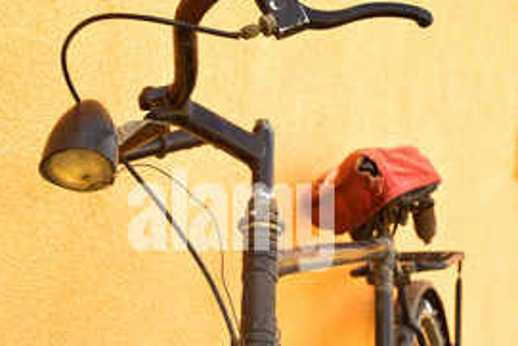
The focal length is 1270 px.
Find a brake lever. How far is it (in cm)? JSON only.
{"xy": [367, 14], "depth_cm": 122.5}
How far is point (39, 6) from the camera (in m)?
1.674
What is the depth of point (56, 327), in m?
1.769
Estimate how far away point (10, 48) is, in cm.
165.3
